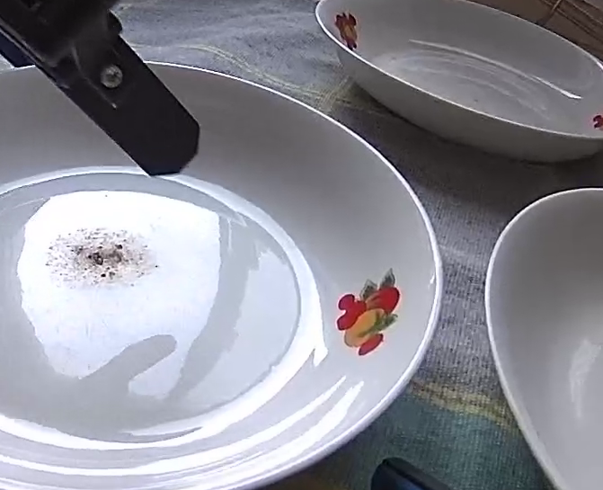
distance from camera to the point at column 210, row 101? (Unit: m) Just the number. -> 0.241
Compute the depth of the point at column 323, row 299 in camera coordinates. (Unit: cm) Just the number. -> 19.7
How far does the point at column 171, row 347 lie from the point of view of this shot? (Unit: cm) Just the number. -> 17.4
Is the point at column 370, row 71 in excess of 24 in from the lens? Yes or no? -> No
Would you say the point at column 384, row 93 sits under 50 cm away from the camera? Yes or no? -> Yes
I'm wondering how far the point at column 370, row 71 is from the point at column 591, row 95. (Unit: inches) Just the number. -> 6.2
